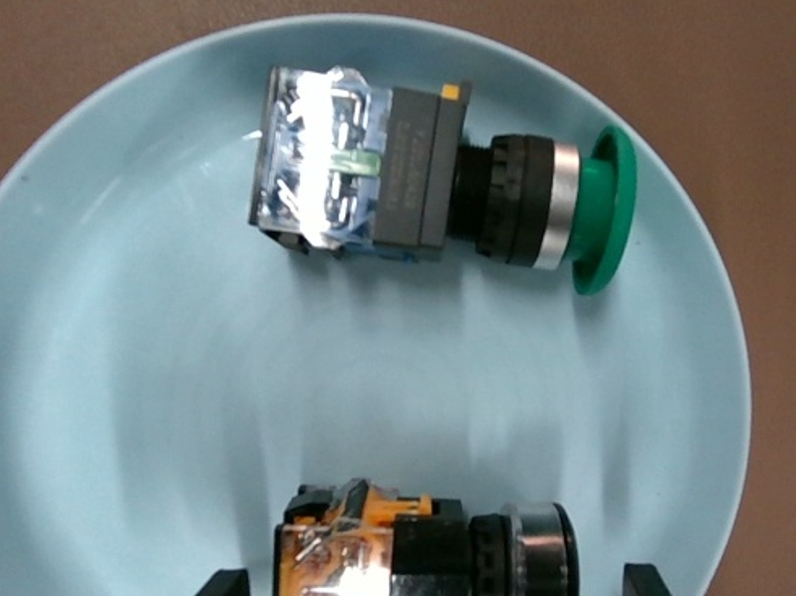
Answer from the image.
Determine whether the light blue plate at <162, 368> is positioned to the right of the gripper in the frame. no
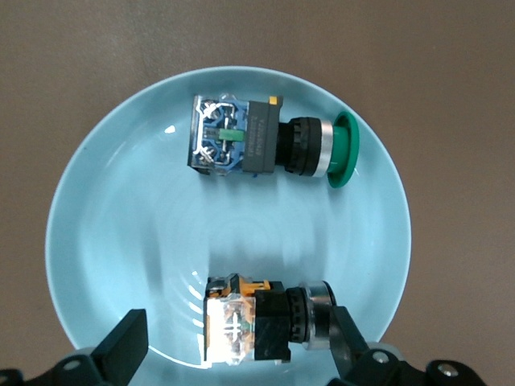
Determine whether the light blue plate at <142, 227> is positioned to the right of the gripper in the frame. no
